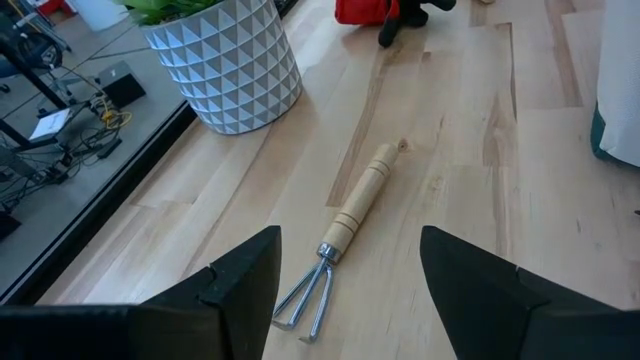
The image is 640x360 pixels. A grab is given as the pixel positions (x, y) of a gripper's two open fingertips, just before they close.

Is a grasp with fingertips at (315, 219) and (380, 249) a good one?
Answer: Yes

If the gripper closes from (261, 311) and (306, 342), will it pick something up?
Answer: No

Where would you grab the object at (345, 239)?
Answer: [[328, 218], [372, 237]]

